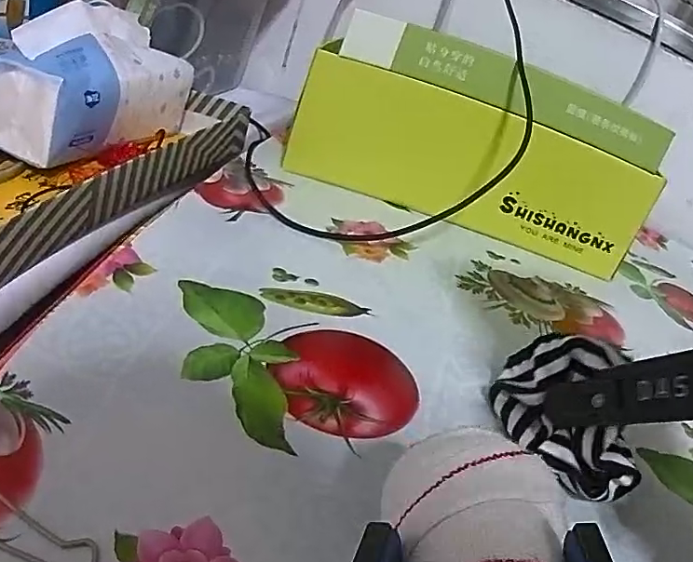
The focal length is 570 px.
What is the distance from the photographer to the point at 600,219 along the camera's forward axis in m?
0.395

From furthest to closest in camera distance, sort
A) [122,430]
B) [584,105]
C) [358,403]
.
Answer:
[584,105] → [358,403] → [122,430]

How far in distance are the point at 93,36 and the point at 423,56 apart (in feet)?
0.743

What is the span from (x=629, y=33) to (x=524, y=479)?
524 mm

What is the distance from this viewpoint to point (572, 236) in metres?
0.406

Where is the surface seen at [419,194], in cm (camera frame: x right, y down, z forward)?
(5.1, -6.4, 41.4)

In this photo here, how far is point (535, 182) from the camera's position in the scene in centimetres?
39.2

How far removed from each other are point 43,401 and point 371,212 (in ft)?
0.846

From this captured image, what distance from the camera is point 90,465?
181 millimetres

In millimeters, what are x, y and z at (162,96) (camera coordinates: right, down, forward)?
(-138, -138, 391)

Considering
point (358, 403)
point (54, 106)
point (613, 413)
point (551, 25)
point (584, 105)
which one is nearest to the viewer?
point (613, 413)

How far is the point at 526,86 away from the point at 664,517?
0.271 metres

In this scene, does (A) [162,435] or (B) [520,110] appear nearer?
(A) [162,435]

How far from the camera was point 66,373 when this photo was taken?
212 mm

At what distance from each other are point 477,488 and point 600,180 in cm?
32.4

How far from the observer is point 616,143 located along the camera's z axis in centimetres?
36.4

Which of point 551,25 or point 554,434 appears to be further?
point 551,25

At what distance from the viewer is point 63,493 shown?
168 mm

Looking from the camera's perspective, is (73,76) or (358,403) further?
(73,76)

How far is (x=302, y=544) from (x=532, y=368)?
0.110m

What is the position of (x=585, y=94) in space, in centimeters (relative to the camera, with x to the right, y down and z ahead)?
(15.7, -13.7, 36.1)

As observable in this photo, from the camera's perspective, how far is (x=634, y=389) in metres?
0.142

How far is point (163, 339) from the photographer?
24.2cm
